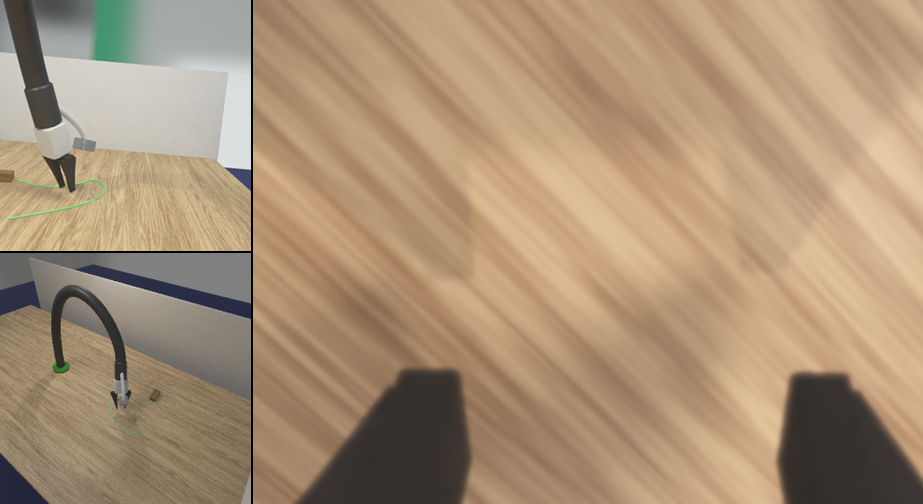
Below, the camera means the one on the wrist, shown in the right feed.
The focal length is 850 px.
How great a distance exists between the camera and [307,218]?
0.096 m

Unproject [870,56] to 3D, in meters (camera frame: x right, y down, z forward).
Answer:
(0.031, -0.021, 0.090)

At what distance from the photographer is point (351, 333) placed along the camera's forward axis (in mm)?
99

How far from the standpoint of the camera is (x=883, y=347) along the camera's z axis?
3.88 inches

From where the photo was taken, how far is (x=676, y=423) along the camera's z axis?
10.1 cm

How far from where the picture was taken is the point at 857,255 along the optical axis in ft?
0.314

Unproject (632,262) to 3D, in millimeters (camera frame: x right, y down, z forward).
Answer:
(5, 1, 96)

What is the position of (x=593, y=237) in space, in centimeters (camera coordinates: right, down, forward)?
(0.1, -0.2, 9.6)

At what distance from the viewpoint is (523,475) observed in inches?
4.05

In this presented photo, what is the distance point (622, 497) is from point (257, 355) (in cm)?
4.5

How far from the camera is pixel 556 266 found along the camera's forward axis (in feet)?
0.317

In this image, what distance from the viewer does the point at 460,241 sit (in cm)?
9.6

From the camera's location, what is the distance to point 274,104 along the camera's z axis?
0.304 feet
